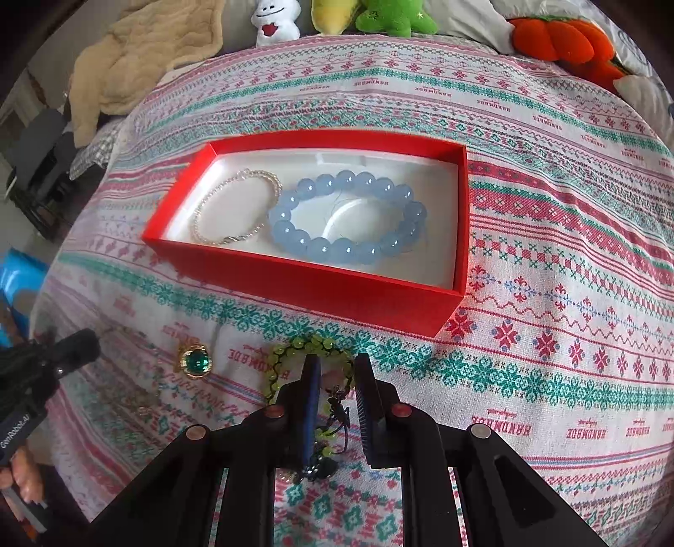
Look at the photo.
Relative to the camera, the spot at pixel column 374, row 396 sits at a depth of 8.7 centimetres.
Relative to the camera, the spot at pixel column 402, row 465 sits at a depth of 6.4 centimetres.
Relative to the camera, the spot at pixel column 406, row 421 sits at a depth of 7.2 centimetres.
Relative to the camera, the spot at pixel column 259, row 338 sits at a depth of 14.3 centimetres.
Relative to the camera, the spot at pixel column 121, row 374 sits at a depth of 14.7 centimetres.
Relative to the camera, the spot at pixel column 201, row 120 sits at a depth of 23.3 centimetres.
